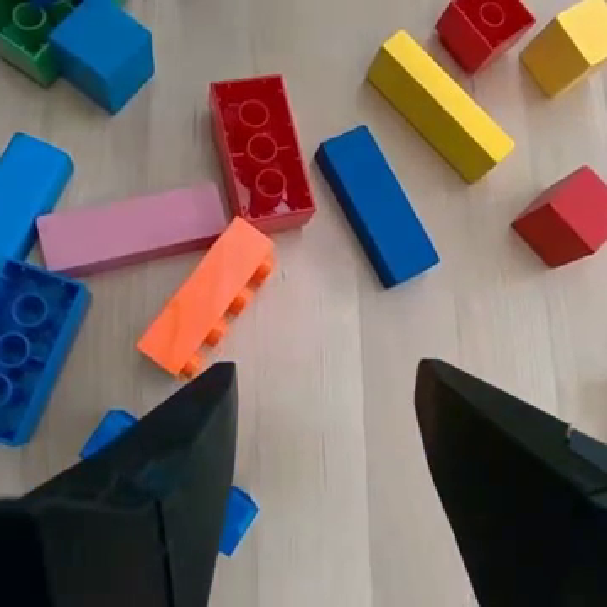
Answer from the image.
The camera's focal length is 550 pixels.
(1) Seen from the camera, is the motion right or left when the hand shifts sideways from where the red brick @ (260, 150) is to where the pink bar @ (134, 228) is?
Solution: left
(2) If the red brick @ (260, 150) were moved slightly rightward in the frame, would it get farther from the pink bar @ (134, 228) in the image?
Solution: yes
